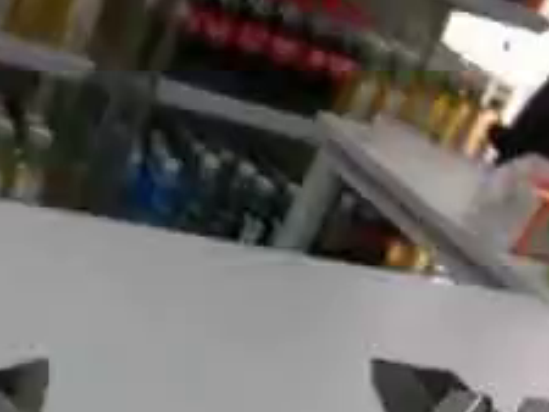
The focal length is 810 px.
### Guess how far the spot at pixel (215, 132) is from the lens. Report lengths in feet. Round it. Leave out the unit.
6

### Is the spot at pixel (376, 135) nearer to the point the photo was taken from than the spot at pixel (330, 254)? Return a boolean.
true

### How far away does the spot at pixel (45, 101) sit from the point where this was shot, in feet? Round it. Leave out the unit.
5

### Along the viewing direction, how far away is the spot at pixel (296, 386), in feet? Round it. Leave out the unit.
2

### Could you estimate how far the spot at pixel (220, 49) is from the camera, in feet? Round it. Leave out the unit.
5

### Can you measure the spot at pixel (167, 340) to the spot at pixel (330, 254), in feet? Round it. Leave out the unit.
4

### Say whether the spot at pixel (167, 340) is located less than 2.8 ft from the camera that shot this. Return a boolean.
true

